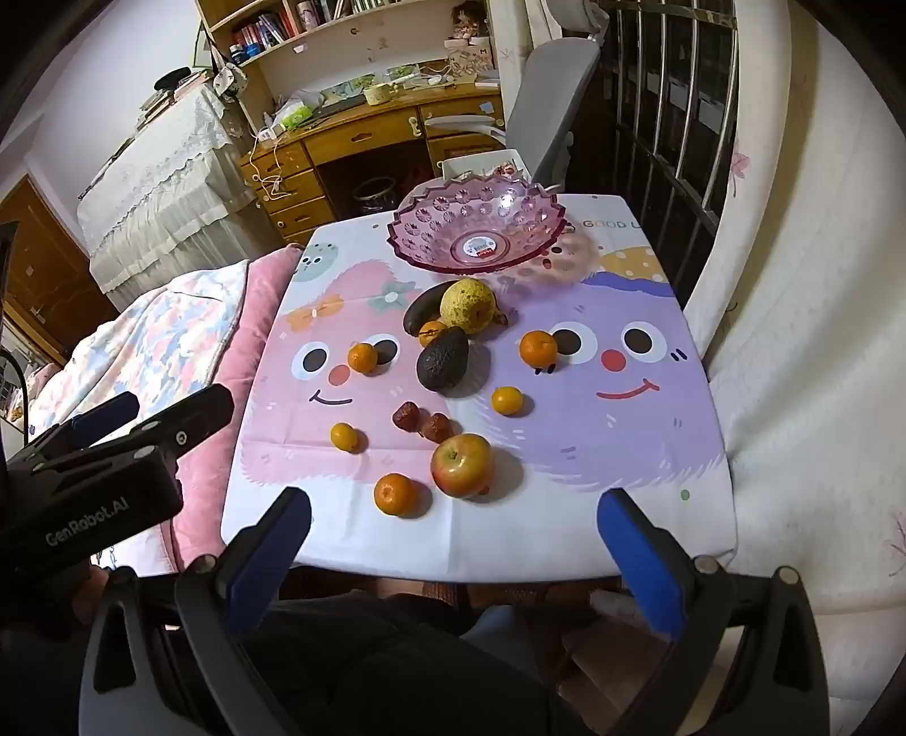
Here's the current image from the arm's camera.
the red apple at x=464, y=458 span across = 0.061 metres
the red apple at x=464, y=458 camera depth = 0.324 metres
